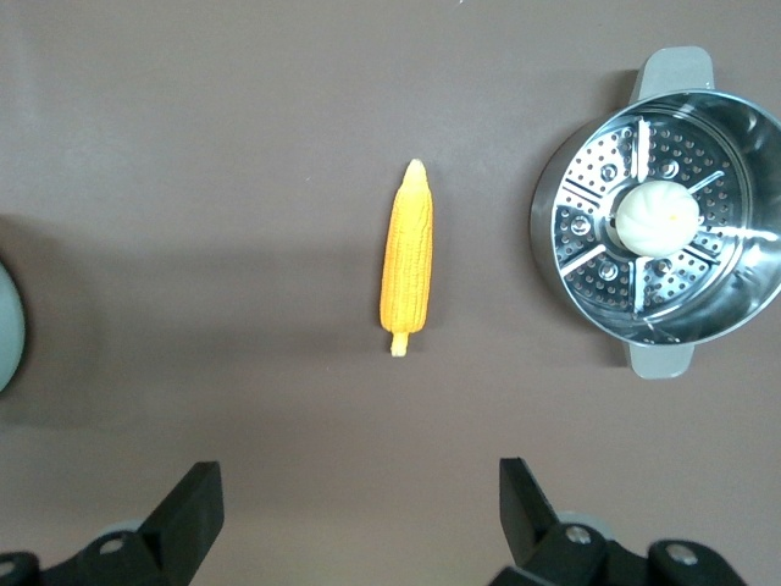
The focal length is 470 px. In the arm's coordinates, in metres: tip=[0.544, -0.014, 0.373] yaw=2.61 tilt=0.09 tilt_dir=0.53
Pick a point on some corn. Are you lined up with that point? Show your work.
Corn: at (410, 238)
Where the gripper would land: (393, 290)
Gap right in the image ≈ 0.017 m
Gap up in the image ≈ 0.054 m
Image right, in the arm's axes = (cos(yaw), sin(yaw)) = (cos(2.61), sin(2.61)) = (-0.862, 0.507)
Image up, in the arm's axes = (-sin(yaw), cos(yaw)) = (-0.507, -0.862)
Move = gap right * image right + gap up * image up = 0.017 * (-0.862, 0.507) + 0.054 * (-0.507, -0.862) = (-0.042, -0.038) m
Target = tip + move = (0.544, -0.014) + (-0.042, -0.038) = (0.502, -0.052) m
Length of the move = sqrt((-0.042)^2 + (-0.038)^2) = 0.057 m
Lined up (within 0.02 m)? 0.057 >= 0.02, so no
